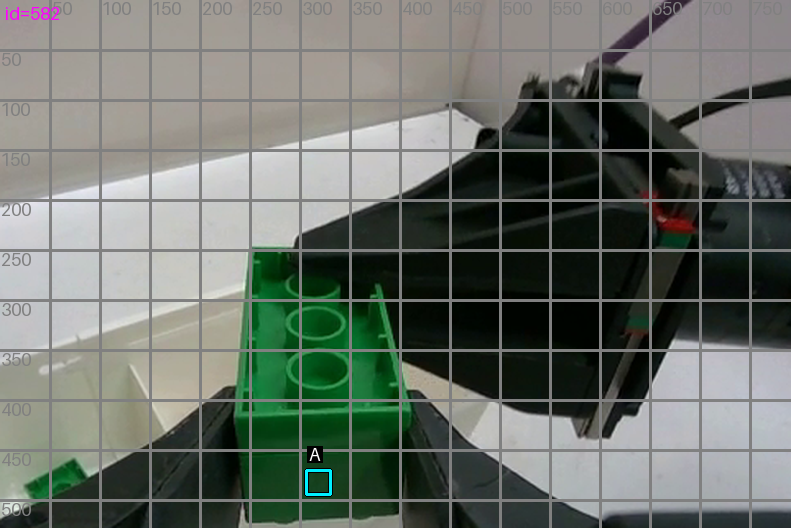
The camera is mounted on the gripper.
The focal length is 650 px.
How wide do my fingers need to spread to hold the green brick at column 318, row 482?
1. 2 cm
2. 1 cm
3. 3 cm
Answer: 3.
